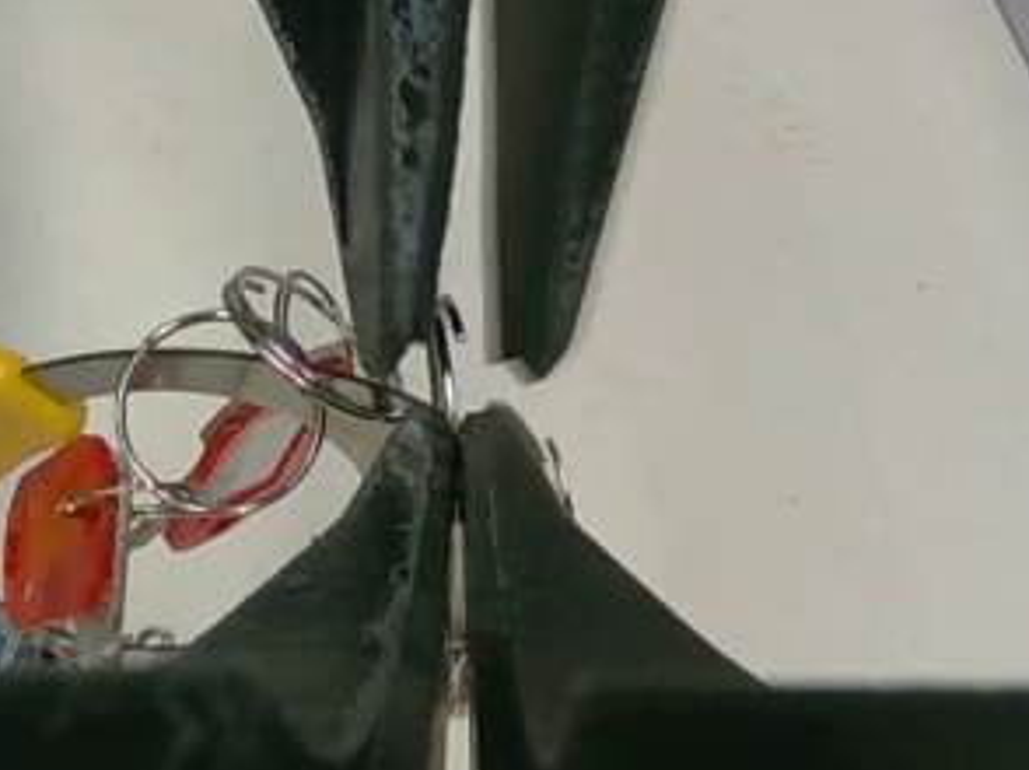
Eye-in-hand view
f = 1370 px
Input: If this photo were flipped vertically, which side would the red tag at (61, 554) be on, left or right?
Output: Left.
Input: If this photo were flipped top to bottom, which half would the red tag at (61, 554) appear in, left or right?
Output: Left.
